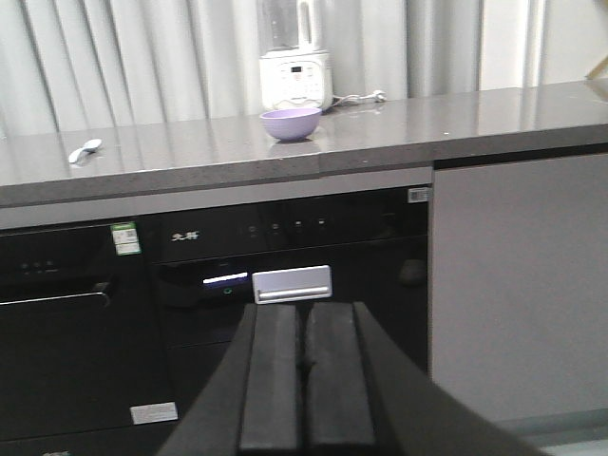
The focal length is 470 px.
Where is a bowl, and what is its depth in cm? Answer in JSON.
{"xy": [294, 123], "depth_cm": 99.1}
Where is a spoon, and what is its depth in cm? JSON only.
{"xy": [91, 144], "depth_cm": 112.0}
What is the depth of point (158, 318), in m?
1.019
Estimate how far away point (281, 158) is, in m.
0.906
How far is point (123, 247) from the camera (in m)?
0.954
